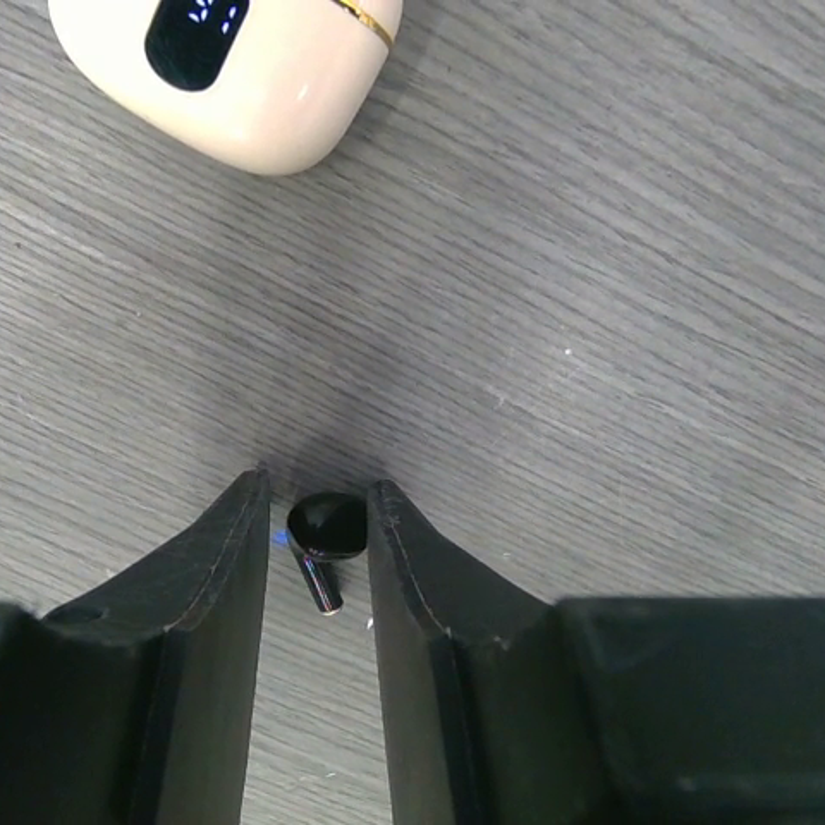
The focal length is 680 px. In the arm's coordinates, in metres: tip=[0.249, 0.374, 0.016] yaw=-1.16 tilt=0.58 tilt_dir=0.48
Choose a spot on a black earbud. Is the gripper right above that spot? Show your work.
Black earbud: at (327, 523)
Spot straight below the gripper: (314, 492)
Gap right in the picture ≈ 0.003 m
Gap up in the picture ≈ -0.007 m
Picture right, in the arm's axes = (cos(yaw), sin(yaw)) = (cos(-1.16), sin(-1.16)) = (0.399, -0.917)
Picture up, in the arm's axes = (-sin(yaw), cos(yaw)) = (0.917, 0.399)
Move = gap right * picture right + gap up * picture up = 0.003 * (0.399, -0.917) + (-0.007) * (0.917, 0.399) = (-0.005, -0.006) m
Goal = tip + move = (0.249, 0.374) + (-0.005, -0.006) = (0.244, 0.368) m
Distance to move = sqrt((-0.005)^2 + (-0.006)^2) = 0.008 m
Lined up (within 0.02 m)? 0.008 < 0.02, so yes
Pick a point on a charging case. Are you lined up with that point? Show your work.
Charging case: at (262, 85)
Spot straight below the gripper: (314, 492)
Gap right in the picture ≈ -0.007 m
Gap up in the picture ≈ 0.078 m
Picture right, in the arm's axes = (cos(yaw), sin(yaw)) = (cos(-1.16), sin(-1.16)) = (0.399, -0.917)
Picture up, in the arm's axes = (-sin(yaw), cos(yaw)) = (0.917, 0.399)
Move = gap right * picture right + gap up * picture up = -0.007 * (0.399, -0.917) + 0.078 * (0.917, 0.399) = (0.069, 0.038) m
Goal = tip + move = (0.249, 0.374) + (0.069, 0.038) = (0.318, 0.412) m
Distance to move = sqrt(0.069^2 + 0.038^2) = 0.079 m
Lined up (within 0.02 m)? 0.079 >= 0.02, so no
